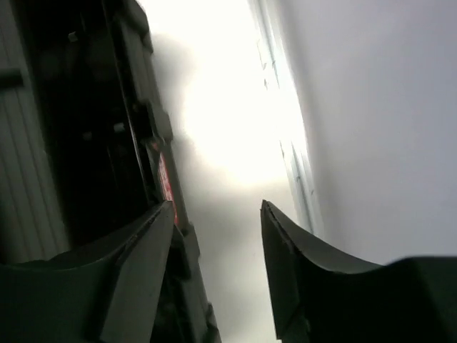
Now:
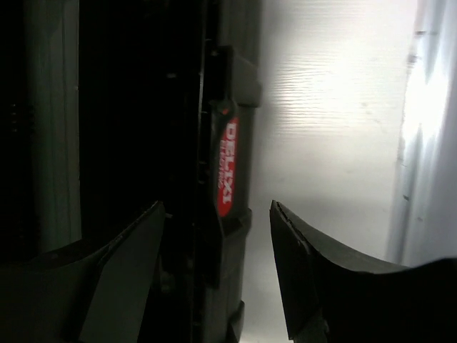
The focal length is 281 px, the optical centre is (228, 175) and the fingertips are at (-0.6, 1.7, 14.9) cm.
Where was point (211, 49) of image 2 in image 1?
[132, 103]
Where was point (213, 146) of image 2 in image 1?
[154, 172]
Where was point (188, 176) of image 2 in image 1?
[142, 200]
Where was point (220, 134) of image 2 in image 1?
[157, 164]
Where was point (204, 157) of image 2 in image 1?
[149, 182]
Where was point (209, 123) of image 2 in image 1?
[147, 155]
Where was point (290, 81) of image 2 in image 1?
[188, 119]
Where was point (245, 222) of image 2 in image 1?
[190, 230]
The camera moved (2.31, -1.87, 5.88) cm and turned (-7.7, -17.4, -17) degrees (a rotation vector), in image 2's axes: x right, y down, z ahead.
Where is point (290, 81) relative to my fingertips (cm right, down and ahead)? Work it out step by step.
Match in image 1: (188, 119)
Lens distortion: small
Corrected for the turn = (188, 119) rotated by (7.7, 17.4, 17) degrees = (298, 81)
Shift in x = 298 − 290 = 8 px, too small to triangulate
Depth by eye ≈ 31.6 cm
Right of the camera = (x − centre x) × depth / focal length = (290 − 228) × 31.6 / 281 = 7.0 cm
Down from the camera = (y − centre y) × depth / focal length = (81 − 175) × 31.6 / 281 = -10.6 cm
From the fingertips = (right, down, depth) − fingertips = (7.0, -10.6, 31.6) − (-0.6, 1.7, 14.9) = (7.6, -12.3, 16.7) cm
Would closing now pinch that exact spot? no
